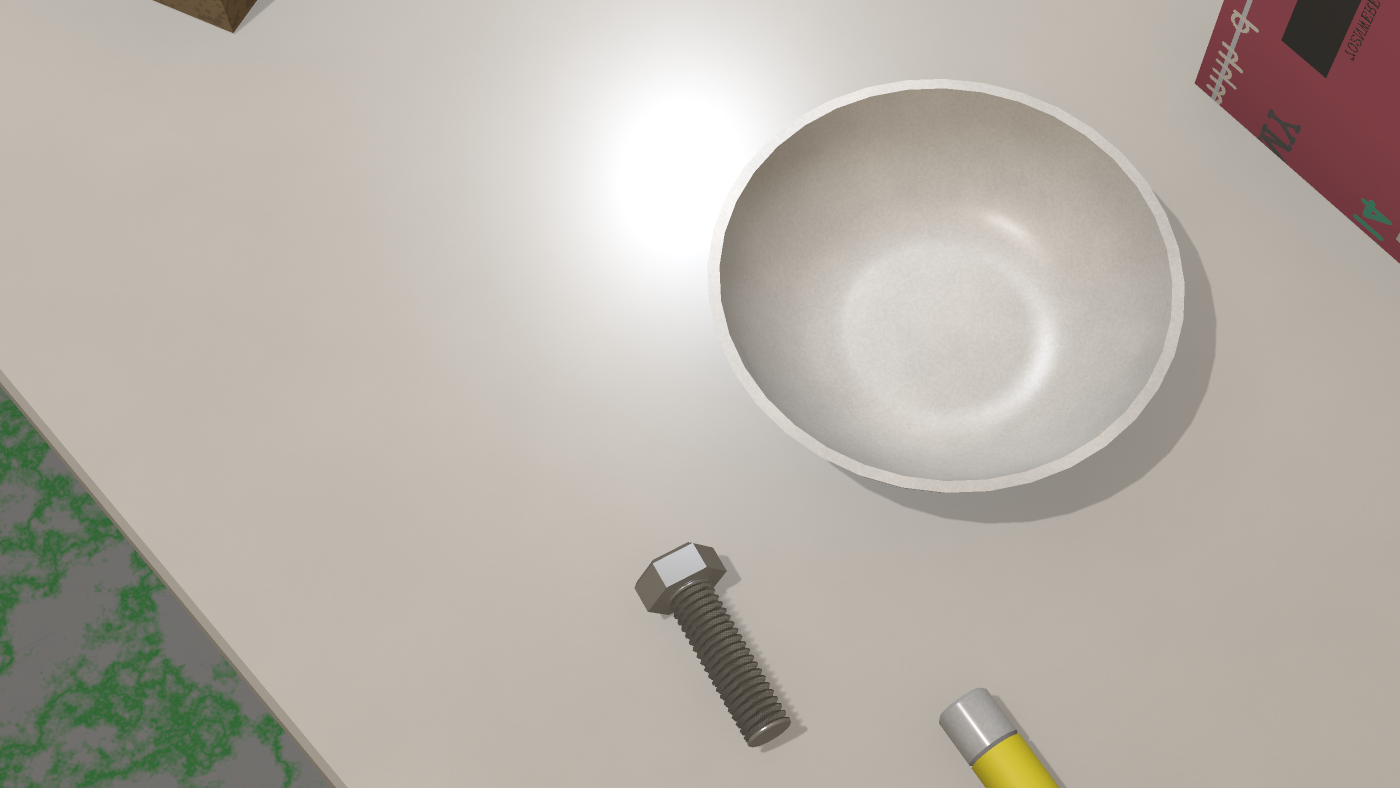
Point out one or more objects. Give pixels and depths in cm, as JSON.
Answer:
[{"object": "bolt", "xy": [713, 636], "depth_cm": 46.6}]

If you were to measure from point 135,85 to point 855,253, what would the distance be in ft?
0.68

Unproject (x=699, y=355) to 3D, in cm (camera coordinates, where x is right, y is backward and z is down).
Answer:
(0.0, -51.6, -1.0)

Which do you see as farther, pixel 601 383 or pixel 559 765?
pixel 601 383

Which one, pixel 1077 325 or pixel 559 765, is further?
pixel 1077 325

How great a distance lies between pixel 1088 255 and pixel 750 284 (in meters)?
0.09

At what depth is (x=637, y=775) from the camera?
466 millimetres

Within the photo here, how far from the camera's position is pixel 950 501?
0.50 meters

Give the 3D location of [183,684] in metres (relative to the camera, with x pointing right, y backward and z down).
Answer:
(-0.329, -1.266, 0.185)

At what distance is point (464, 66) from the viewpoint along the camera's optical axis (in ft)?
1.83

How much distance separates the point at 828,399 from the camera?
0.50 meters

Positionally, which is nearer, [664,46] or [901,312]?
[901,312]

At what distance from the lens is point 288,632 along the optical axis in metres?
0.48

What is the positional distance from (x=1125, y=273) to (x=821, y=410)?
0.09 m

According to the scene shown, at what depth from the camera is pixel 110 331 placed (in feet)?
1.71

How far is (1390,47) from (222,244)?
302 millimetres

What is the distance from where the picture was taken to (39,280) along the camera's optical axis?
52.9 cm

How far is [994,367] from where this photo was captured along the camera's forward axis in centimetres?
50.8
